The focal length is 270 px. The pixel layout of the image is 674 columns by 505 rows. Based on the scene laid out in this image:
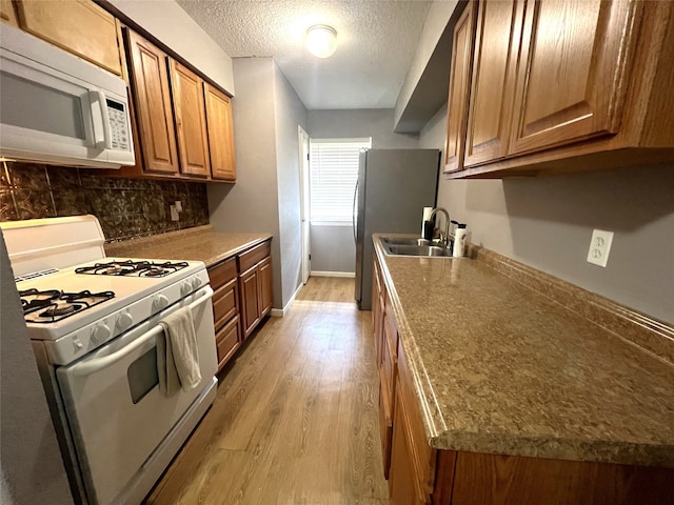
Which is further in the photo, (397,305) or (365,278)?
(365,278)

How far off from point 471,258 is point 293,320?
1955mm

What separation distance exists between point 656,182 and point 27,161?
7.87 feet

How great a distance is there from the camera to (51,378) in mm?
859

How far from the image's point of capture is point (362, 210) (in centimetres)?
301

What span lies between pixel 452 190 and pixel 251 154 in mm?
1949

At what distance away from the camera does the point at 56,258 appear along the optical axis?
138cm

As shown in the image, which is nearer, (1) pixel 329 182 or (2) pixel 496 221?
(2) pixel 496 221

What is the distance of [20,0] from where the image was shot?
1.04 m

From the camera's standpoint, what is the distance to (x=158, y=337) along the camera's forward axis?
1195 mm

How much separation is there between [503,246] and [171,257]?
2014 millimetres

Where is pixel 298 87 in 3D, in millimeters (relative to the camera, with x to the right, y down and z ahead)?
(-453, -1943, 3211)

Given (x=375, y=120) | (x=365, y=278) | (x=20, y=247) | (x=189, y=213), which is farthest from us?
(x=375, y=120)

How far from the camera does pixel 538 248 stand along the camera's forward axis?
1171 millimetres

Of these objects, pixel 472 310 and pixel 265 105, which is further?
pixel 265 105

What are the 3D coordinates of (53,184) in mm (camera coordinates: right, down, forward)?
(-1510, -361, 1449)

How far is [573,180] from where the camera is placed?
99cm

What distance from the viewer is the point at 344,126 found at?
404 centimetres

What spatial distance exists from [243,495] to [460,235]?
70.4 inches

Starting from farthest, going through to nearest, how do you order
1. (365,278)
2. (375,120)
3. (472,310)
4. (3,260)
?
(375,120)
(365,278)
(472,310)
(3,260)

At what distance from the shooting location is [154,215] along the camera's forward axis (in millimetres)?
2176

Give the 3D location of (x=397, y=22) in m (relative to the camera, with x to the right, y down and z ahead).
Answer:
(0.44, -1.68, 1.99)

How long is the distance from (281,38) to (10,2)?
163 cm
